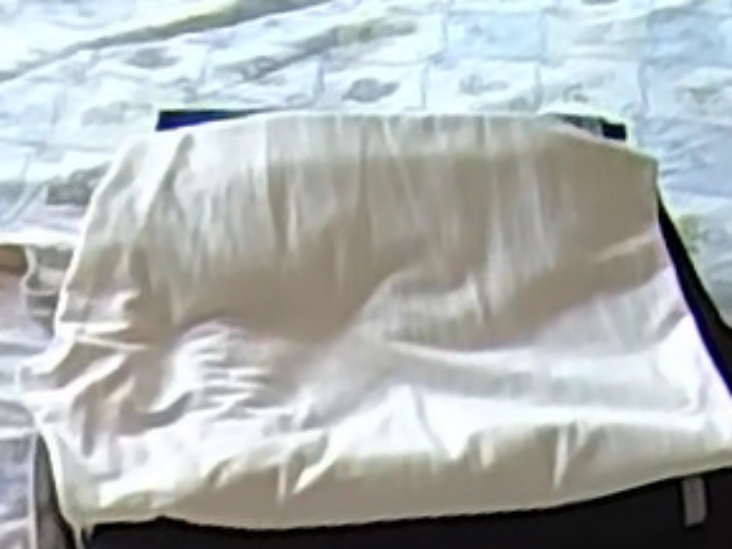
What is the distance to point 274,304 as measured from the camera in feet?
2.560

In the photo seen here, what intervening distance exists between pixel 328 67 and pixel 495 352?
391 mm

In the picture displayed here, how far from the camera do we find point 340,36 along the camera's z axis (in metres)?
1.155

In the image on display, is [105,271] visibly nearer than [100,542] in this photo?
No

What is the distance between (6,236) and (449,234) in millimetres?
277

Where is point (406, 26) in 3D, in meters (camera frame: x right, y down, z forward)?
(0.029, -0.178, 1.184)

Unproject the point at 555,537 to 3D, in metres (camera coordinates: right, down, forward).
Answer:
(0.084, 0.117, 0.733)

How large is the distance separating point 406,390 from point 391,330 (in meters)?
0.034

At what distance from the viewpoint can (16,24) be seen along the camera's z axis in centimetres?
114.8

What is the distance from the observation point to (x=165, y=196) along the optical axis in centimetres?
80.4

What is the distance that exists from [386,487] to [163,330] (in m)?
0.136

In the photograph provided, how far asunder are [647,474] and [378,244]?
0.562 ft

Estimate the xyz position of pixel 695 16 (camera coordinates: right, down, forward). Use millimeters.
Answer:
(233, -183, 1152)

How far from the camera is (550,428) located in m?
0.728

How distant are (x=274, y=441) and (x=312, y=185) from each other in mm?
143

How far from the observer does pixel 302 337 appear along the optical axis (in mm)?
778

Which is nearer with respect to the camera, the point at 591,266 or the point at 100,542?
the point at 100,542

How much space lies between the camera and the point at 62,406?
28.92 inches

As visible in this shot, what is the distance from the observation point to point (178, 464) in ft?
2.343

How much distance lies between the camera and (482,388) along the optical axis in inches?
30.15
